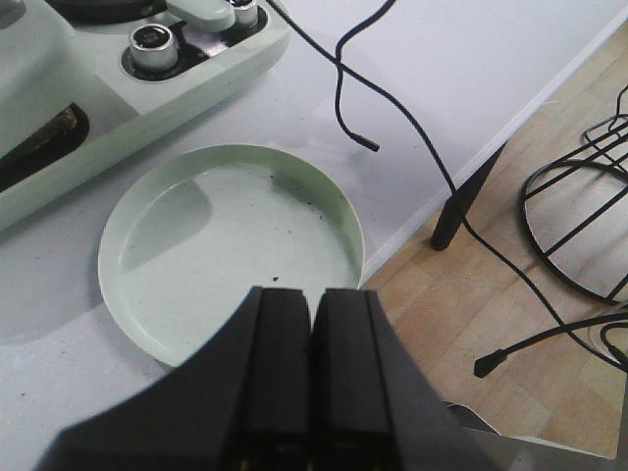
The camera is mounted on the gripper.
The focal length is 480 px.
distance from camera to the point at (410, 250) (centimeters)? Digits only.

126.1

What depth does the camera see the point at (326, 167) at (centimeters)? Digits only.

41.2

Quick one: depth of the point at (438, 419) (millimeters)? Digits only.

73

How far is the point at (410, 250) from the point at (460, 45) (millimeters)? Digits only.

798

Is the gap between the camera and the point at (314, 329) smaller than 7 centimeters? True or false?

false

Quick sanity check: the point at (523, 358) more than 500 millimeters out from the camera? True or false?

true

